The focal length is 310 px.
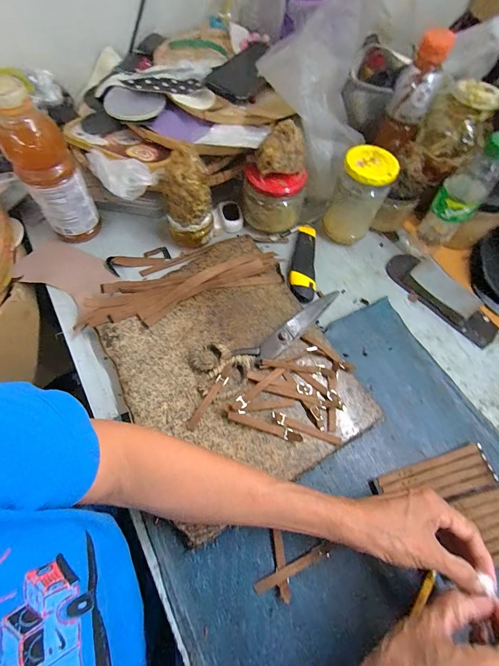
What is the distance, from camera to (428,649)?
0.23 meters

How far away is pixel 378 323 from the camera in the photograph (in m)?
0.44

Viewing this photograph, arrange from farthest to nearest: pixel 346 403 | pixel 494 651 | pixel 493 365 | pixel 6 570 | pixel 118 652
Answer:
1. pixel 493 365
2. pixel 346 403
3. pixel 118 652
4. pixel 494 651
5. pixel 6 570

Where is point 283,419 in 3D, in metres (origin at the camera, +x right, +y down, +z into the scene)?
(0.039, 0.099, 0.351)

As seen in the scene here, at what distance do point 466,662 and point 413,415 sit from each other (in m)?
0.23

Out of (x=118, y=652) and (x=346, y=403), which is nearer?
(x=118, y=652)

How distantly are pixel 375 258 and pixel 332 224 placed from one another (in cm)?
8.9

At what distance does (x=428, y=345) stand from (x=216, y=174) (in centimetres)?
40.7

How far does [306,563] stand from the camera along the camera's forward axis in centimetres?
31.3

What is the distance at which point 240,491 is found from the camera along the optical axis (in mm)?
273

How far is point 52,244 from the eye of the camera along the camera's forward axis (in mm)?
471

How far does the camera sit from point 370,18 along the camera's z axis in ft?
1.44

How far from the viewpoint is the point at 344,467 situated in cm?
36.1

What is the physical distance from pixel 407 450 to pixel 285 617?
0.715ft

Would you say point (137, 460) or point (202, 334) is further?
point (202, 334)

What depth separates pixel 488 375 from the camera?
418mm

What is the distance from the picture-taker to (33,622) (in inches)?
7.25

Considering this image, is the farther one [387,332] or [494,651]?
[387,332]

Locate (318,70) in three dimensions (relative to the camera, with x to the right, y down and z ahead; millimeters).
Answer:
(91, -348, 407)

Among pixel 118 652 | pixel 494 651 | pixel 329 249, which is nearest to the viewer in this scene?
pixel 494 651

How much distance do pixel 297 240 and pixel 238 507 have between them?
39.5 cm

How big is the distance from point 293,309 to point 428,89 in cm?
36.6

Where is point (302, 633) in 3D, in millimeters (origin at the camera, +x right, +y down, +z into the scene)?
(51, 285, 292)
